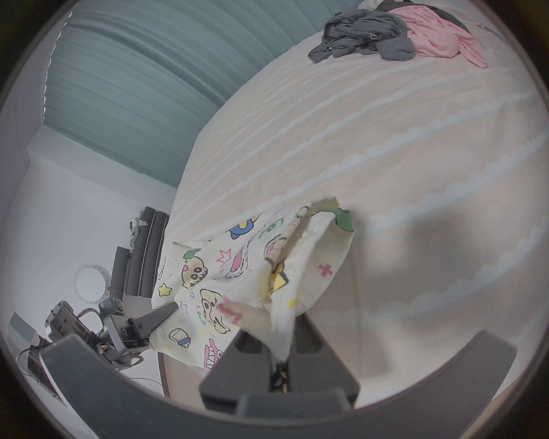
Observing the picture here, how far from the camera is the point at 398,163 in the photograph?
11.7 centimetres

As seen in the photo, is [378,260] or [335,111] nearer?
[378,260]

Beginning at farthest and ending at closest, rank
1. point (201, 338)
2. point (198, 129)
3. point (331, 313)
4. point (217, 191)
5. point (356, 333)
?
point (198, 129) > point (217, 191) > point (201, 338) > point (331, 313) > point (356, 333)

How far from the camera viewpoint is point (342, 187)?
0.499 feet

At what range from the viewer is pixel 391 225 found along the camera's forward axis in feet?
0.359

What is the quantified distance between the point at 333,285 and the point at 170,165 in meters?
2.315

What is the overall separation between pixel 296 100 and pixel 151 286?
2.248 m

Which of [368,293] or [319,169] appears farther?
[319,169]

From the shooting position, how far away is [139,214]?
1657 mm

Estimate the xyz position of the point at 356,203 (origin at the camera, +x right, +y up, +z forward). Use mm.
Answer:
(83, 17, 136)

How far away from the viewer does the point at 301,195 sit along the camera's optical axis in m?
0.186

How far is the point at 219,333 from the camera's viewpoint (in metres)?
0.118

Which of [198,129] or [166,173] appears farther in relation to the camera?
[166,173]

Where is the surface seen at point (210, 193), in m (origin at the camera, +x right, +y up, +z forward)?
(-0.174, 0.072, 0.385)

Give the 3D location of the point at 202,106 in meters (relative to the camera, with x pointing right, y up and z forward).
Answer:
(-0.698, 1.113, 1.135)

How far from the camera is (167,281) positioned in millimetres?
166

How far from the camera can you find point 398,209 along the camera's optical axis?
4.28 inches

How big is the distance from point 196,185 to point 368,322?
23.55 inches

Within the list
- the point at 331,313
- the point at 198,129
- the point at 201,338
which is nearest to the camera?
the point at 331,313

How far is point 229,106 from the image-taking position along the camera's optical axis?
28.99 inches

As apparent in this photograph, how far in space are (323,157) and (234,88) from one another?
4.759ft

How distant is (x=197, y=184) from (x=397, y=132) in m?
0.588

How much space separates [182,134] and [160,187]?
96.3cm
